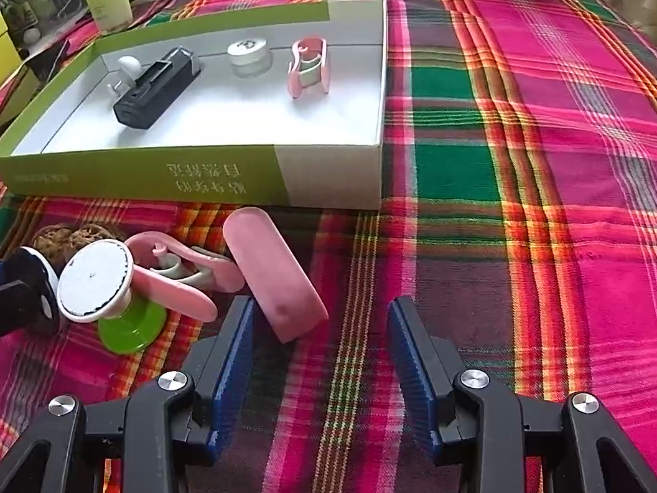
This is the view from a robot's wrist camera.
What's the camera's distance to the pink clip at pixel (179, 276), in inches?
5.3 inches
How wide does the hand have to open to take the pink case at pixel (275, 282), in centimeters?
1.8 centimeters
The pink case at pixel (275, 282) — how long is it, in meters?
0.048 meters
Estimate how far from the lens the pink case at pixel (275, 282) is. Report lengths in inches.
4.7 inches
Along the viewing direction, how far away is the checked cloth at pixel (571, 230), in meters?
0.137 meters
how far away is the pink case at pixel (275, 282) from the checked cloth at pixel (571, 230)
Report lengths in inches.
4.8 inches
